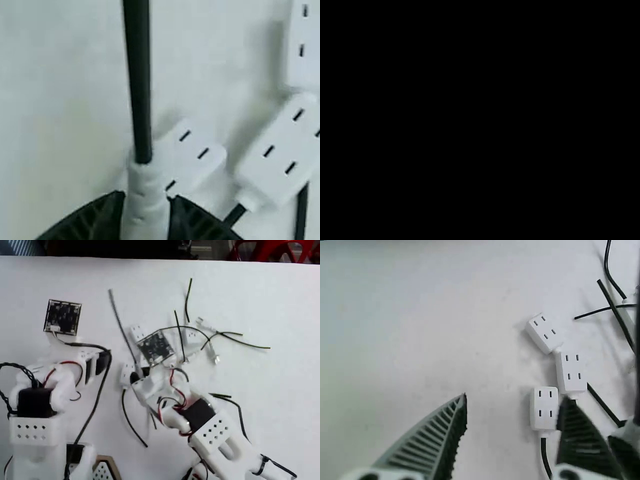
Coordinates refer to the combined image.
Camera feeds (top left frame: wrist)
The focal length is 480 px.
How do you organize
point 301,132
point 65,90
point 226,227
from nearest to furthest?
1. point 226,227
2. point 301,132
3. point 65,90

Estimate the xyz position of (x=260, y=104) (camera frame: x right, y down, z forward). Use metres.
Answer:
(0.052, -0.008, 0.253)

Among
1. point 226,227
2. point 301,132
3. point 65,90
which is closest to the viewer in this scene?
point 226,227

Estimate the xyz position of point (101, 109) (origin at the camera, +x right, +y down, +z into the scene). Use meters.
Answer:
(-0.032, -0.006, 0.265)

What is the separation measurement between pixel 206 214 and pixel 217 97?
0.14m

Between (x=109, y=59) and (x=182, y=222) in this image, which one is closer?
(x=182, y=222)

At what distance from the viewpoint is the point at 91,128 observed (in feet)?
0.85

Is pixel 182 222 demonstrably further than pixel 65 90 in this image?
No

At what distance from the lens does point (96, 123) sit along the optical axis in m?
0.26

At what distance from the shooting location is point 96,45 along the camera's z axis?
0.942 feet

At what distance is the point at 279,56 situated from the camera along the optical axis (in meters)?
0.26

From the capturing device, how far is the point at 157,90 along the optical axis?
26.1 centimetres

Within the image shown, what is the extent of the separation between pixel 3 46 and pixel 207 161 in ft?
0.48

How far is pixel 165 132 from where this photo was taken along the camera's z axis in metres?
0.25

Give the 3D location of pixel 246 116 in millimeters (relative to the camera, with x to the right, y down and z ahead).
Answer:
(44, -2, 250)

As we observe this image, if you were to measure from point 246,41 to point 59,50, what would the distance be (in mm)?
108

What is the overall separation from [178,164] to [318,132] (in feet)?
0.22

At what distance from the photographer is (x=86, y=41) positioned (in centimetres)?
28.9

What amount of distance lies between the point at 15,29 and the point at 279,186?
183 millimetres

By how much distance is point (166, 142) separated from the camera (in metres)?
0.24

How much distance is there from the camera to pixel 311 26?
24.7 cm

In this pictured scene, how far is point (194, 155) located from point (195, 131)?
0.01m

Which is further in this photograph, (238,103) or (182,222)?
(238,103)
